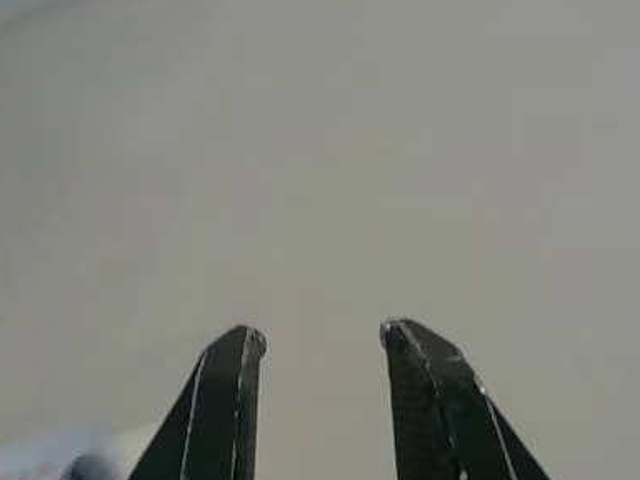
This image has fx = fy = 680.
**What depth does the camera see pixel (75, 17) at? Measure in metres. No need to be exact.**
0.80 metres from the camera.

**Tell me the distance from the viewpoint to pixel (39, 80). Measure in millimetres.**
752 millimetres or so.

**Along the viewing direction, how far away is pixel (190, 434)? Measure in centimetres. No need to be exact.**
About 8 centimetres.

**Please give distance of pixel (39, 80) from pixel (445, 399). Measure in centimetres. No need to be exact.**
77 centimetres or so.

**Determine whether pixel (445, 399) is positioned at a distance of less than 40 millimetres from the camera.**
No

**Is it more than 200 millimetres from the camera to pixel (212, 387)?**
No

